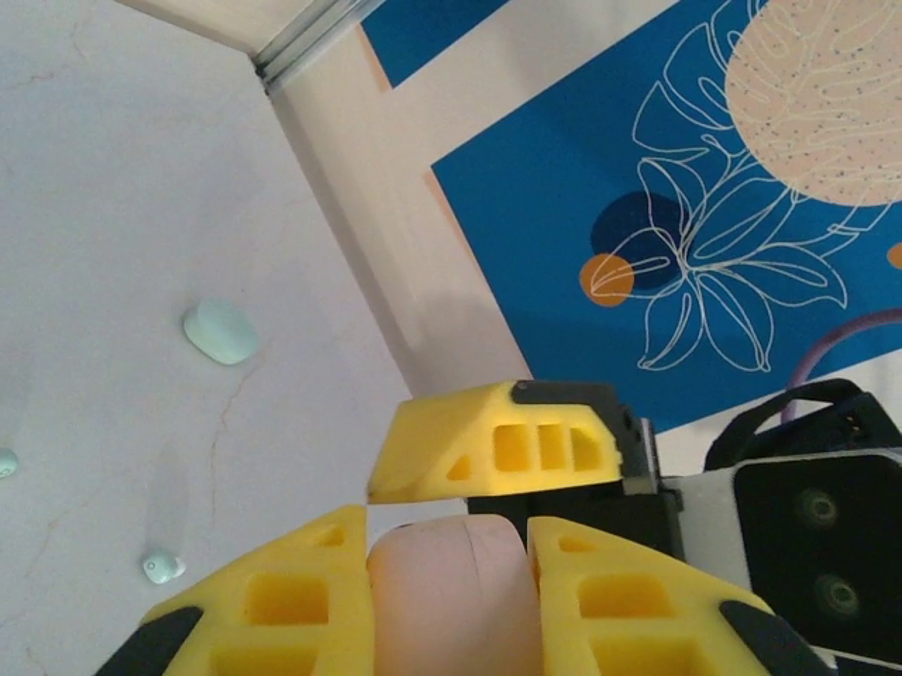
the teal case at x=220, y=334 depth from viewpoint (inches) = 17.4
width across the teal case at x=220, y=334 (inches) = 2.3
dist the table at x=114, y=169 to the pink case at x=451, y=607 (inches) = 19.5
